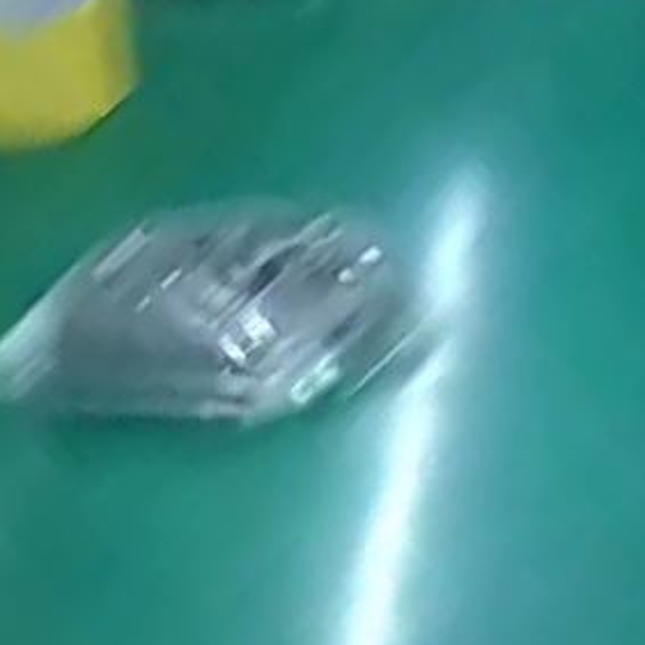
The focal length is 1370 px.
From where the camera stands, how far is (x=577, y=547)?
1.060 metres

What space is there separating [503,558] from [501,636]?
0.070 m

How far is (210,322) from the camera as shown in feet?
1.545

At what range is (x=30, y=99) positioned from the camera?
2.015 ft

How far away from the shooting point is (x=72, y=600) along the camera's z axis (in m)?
1.229

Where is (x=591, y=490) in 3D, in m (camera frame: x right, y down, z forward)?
(0.206, 0.129, 1.037)

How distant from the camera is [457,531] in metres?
1.123

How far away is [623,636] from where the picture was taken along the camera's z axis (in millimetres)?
1051

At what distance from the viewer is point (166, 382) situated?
0.465 m

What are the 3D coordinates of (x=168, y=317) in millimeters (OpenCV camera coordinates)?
(-52, -1, 473)

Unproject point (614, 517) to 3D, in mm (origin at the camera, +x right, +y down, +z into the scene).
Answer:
(223, 150, 1031)

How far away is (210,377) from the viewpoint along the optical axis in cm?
46.3

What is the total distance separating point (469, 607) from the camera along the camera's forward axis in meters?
1.136

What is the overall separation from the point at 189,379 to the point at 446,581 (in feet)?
2.374
